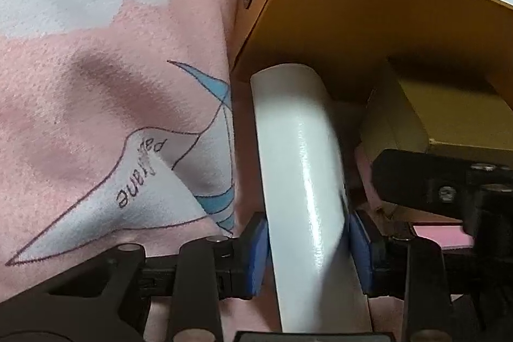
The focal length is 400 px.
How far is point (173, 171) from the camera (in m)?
0.121
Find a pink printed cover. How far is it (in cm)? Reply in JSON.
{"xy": [41, 34], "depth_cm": 8.5}
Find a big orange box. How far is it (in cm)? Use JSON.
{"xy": [398, 18], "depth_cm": 14.8}
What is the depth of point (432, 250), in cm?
9.5
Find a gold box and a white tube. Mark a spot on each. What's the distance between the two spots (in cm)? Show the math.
Gold box: pixel (452, 116), depth ≈ 15.8 cm
White tube: pixel (306, 186), depth ≈ 14.4 cm
Difference across the image ≈ 6.5 cm
Depth difference = 15.8 - 14.4 = 1.4 cm
Distance = √(difference across the image² + depth difference²) = √(6.5² + 1.4²) = 6.6 cm
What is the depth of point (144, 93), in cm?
11.2
